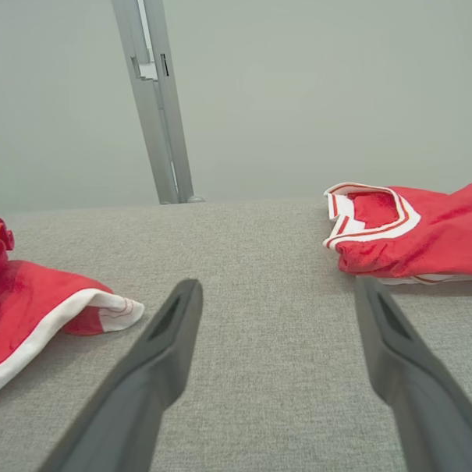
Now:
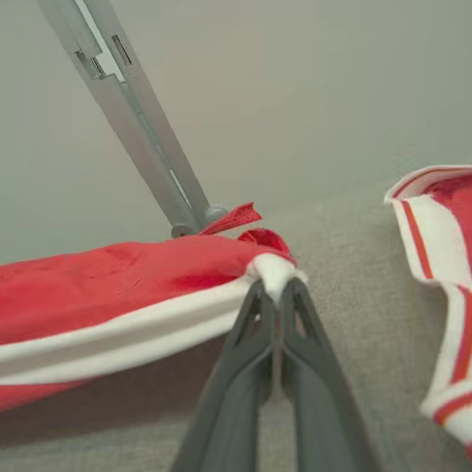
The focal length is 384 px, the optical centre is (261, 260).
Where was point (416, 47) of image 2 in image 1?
[359, 120]
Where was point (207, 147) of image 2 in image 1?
[204, 148]
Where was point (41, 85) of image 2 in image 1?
[95, 71]
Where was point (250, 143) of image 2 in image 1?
[236, 153]
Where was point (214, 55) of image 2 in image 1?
[228, 87]
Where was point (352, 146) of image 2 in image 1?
[306, 173]
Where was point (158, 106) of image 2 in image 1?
[177, 110]
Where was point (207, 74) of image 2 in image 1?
[219, 98]
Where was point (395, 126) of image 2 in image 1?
[337, 167]
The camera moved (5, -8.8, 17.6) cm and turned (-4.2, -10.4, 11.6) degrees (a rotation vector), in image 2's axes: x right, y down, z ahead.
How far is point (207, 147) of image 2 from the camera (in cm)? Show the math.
Same point in image 1: (204, 148)
Lens distortion: small
With the camera's turn undone = (204, 148) rotated by (4.2, 10.4, -11.6) degrees = (249, 126)
Disparity in x = 249 - 207 = 42 px
Pixels from centre = 249 - 261 = -12 px
Depth = (focal length * move right - pixels from centre * move ahead) / disparity = (384 * 5 - (-12) * 17.6) / 42 = (1920 - (-211.2)) / 42 = 2131.2 / 42 = 50.7 cm
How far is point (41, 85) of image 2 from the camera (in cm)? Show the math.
Same point in image 1: (95, 71)
Lens distortion: small
With the camera's turn undone = (95, 71) rotated by (4.2, 10.4, -11.6) degrees = (133, 79)
Disparity in x = 133 - 41 = 92 px
Pixels from centre = 133 - 261 = -128 px
Depth = (focal length * move right - pixels from centre * move ahead) / disparity = (384 * 5 - (-128) * 17.6) / 92 = (1920 - (-2252.8)) / 92 = 4172.8 / 92 = 45.4 cm
